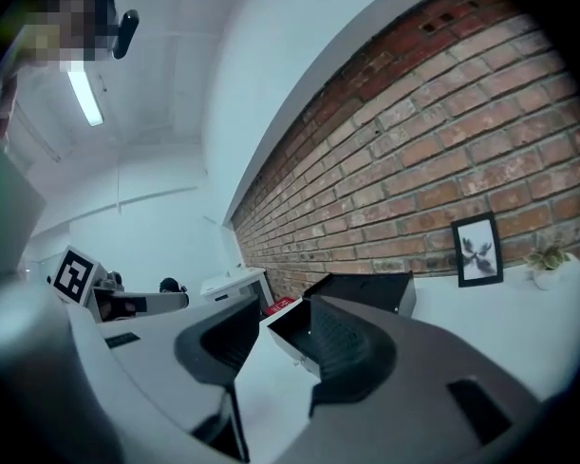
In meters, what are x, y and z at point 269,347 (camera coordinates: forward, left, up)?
(0.296, 0.050, -0.285)

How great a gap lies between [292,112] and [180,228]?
6.582ft

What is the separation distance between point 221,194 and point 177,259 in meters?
1.106

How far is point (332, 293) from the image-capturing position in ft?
1.082

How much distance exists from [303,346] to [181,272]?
1.981 meters

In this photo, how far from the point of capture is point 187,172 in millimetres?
1853

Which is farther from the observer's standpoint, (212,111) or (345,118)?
(212,111)

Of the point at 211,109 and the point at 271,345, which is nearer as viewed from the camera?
the point at 271,345

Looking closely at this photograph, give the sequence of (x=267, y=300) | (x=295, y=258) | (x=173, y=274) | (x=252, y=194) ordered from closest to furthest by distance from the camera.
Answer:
(x=295, y=258), (x=252, y=194), (x=267, y=300), (x=173, y=274)

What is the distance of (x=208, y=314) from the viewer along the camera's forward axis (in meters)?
0.063

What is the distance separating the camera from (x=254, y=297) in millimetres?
93

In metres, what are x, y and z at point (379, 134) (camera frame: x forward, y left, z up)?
(0.323, -0.257, 0.278)

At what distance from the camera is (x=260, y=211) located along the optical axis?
1.084m

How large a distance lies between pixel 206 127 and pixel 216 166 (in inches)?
31.25

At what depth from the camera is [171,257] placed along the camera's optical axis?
5.113ft

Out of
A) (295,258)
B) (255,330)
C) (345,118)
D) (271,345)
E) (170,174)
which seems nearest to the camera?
(255,330)

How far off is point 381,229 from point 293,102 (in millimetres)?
526

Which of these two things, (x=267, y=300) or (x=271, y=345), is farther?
(x=267, y=300)

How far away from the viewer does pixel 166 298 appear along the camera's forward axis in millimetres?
141

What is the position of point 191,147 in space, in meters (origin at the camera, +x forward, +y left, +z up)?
(1.921, 1.677, 1.434)

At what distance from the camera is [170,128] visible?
1.526m

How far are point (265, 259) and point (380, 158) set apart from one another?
1.109 meters

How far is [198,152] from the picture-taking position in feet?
6.500
